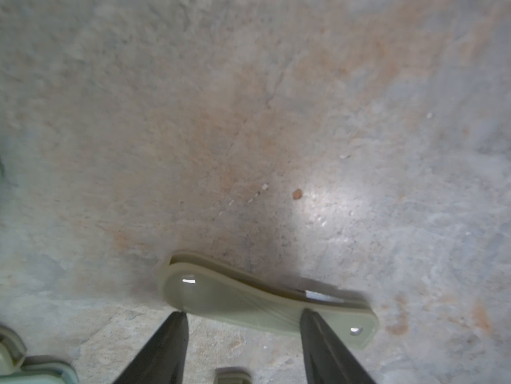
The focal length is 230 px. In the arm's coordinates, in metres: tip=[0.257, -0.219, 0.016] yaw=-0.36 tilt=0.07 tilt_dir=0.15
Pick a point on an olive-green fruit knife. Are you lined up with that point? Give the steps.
Olive-green fruit knife: pixel (246, 297)
Going straight down, the gripper lands at: (246, 319)
Gap right in the picture ≈ 0.000 m
Gap up in the picture ≈ 0.012 m
Picture right, in the arm's axes = (cos(yaw), sin(yaw)) = (cos(-0.36), sin(-0.36)) = (0.936, -0.352)
Picture up, in the arm's axes = (-sin(yaw), cos(yaw)) = (0.352, 0.936)
Move = gap right · picture right + gap up · picture up = 0.000 · (0.936, -0.352) + 0.012 · (0.352, 0.936) = (0.004, 0.011) m
Target = tip + move = (0.257, -0.219) + (0.004, 0.011) = (0.261, -0.208) m
Distance to move = √(0.004² + 0.011²) = 0.012 m
Lined up (within 0.02 m)? 0.012 < 0.02, so yes
